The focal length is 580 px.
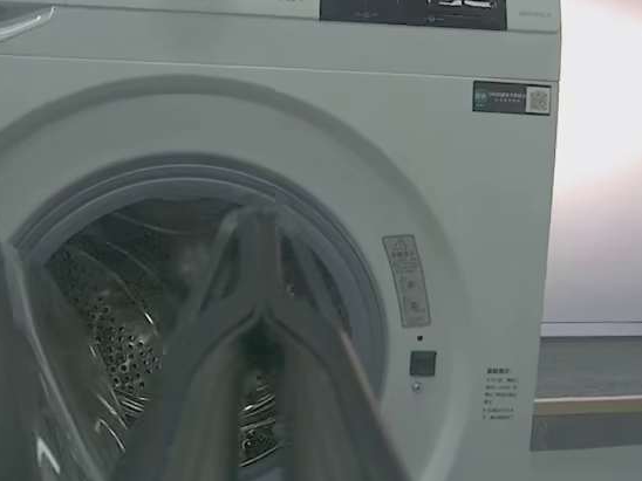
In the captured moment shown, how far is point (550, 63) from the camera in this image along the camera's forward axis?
1.613ft

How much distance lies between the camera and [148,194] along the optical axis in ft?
1.479

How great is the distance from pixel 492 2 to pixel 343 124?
0.563ft

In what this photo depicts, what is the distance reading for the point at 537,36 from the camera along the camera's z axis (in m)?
0.489

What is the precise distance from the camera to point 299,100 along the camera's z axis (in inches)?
17.51

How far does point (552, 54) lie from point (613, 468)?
112.1cm

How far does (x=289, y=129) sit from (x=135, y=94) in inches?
4.91

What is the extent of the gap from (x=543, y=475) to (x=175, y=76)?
120.2 cm

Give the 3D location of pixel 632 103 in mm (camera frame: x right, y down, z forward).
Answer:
(856, -380, 1622)

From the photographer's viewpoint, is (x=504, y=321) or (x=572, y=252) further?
(x=572, y=252)

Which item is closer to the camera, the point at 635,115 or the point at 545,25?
the point at 545,25

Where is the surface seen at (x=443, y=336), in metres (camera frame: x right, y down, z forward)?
(0.104, 0.082, 0.526)

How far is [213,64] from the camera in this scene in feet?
1.390

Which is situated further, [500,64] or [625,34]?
[625,34]

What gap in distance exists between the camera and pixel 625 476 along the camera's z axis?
128.9 cm

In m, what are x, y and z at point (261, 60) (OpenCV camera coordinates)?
(-0.047, -0.143, 0.444)

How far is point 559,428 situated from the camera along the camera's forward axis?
54.59 inches

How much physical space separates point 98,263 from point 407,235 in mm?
260

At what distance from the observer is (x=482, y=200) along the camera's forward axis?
19.31 inches

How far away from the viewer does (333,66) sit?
1.492ft

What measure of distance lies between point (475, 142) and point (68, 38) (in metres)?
0.337
